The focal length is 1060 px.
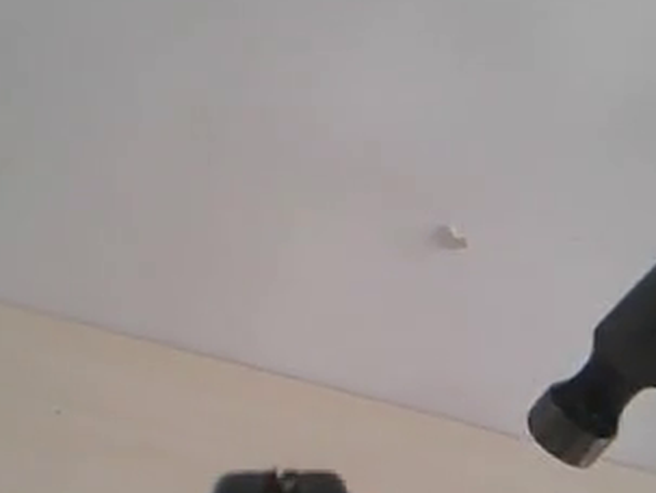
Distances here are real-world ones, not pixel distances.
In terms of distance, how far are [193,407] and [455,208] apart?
203 mm

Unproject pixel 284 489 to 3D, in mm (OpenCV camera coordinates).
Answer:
(-5, 25, 110)

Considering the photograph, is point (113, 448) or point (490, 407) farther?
point (490, 407)

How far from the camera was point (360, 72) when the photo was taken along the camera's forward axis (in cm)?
62.9

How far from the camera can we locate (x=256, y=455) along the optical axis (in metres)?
0.618

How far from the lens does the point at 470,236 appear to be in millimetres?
676

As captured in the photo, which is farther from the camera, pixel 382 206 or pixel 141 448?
pixel 382 206

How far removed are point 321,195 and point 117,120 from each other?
13.2 centimetres

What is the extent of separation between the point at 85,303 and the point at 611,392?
0.442 metres

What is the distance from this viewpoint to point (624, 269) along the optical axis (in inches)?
27.06

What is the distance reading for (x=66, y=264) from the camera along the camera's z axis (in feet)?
2.212

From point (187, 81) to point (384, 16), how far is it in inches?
4.74

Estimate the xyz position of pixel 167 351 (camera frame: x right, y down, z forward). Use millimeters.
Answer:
(-107, 70, 705)

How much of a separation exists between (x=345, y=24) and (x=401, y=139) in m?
0.078

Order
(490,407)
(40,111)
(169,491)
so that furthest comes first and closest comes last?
(490,407), (40,111), (169,491)

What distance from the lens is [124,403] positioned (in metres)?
0.627

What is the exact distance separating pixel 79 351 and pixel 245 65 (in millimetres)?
209

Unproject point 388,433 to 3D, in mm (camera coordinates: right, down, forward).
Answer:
(39, 122, 695)

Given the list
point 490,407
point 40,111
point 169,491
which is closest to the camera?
point 169,491

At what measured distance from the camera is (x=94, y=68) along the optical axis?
2.037 feet

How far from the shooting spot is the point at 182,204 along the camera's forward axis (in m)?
0.660

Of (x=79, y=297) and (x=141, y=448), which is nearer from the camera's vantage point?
(x=141, y=448)

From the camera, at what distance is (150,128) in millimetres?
638
